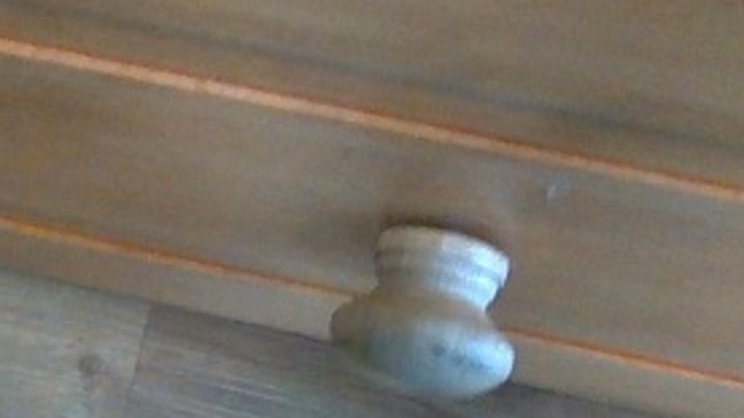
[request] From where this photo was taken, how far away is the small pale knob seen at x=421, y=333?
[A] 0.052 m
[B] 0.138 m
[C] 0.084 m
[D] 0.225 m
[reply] B
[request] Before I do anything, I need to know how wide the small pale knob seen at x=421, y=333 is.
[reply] 0.020 m.
